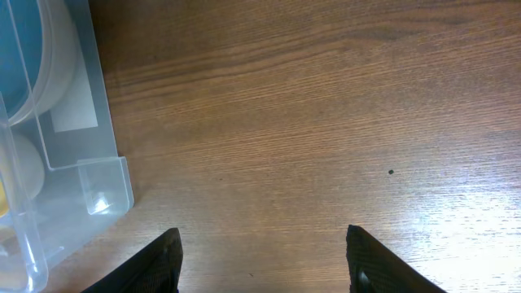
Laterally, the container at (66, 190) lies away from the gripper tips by 23.4cm left.
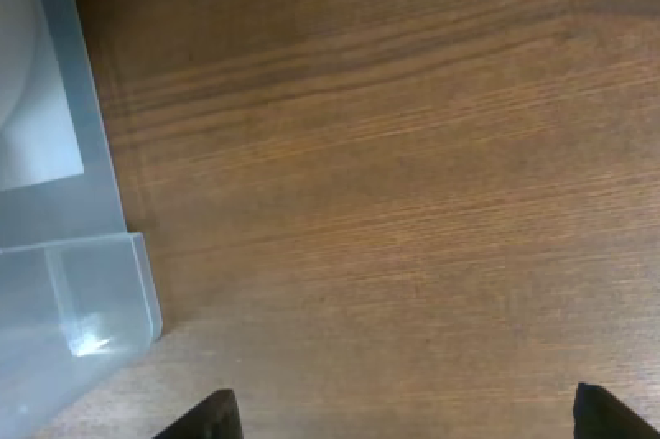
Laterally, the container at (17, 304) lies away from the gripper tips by 23.1cm left.
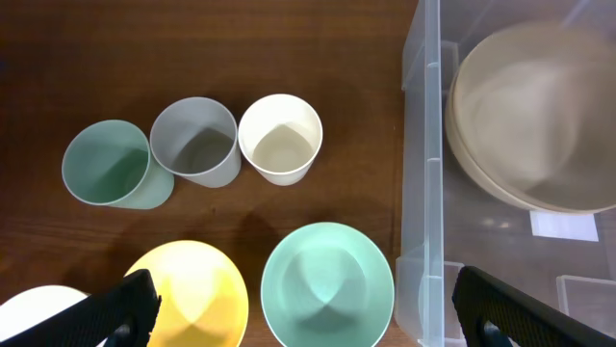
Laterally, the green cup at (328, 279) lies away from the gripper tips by 2.1cm right.
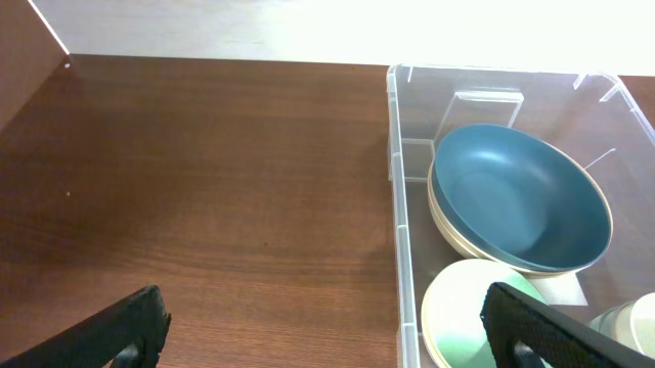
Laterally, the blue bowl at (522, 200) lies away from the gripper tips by 25.1cm right.
